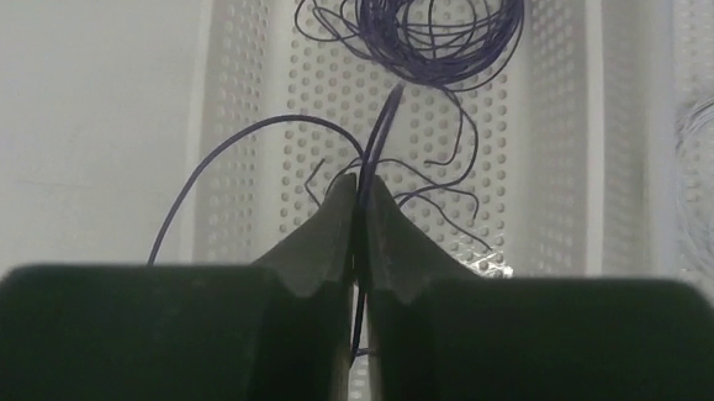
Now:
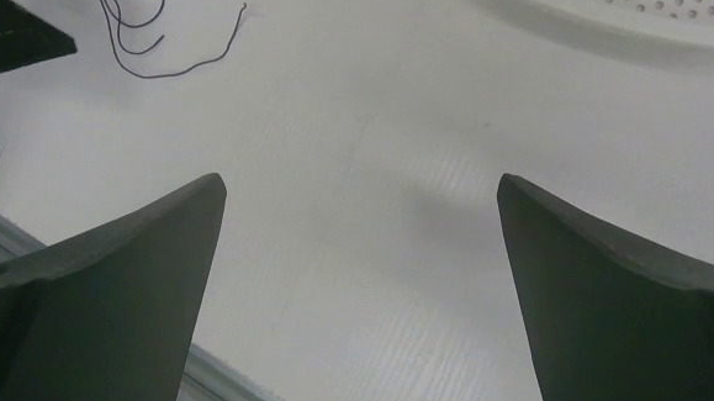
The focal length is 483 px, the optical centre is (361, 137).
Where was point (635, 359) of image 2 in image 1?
on the gripper
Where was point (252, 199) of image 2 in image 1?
out of view
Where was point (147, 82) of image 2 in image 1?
out of view
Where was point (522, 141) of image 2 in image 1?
out of view
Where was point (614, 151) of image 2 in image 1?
out of view
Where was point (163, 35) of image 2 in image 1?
out of view
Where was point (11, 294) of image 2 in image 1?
on the gripper
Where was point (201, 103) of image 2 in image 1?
out of view
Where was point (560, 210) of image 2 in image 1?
on the gripper
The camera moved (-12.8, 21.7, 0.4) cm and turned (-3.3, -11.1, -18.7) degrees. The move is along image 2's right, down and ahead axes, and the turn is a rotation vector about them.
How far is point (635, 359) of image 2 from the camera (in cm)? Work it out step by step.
In image 1: it moves with the camera, so can't triangulate
Estimated depth ≈ 7.6 cm
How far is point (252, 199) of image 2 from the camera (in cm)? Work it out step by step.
In image 1: out of view, so can't triangulate
Estimated depth ≈ 39.9 cm
